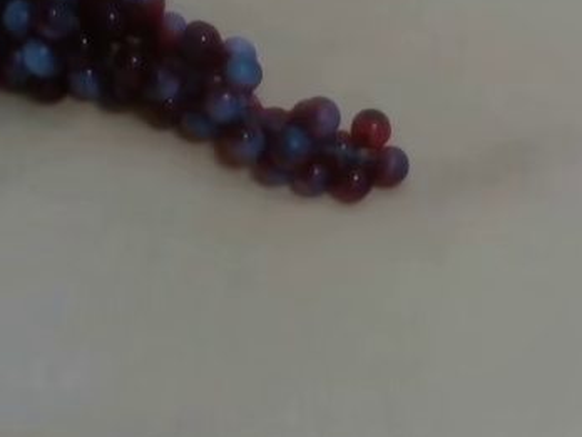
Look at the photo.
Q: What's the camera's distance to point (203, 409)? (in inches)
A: ~16 in.
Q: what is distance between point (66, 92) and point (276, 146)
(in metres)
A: ~0.13 m.
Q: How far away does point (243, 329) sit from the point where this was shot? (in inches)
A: ~17 in.
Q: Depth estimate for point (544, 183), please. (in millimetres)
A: ~462 mm.
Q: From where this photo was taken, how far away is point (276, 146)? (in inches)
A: ~19 in.
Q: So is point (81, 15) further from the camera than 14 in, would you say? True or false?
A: True.
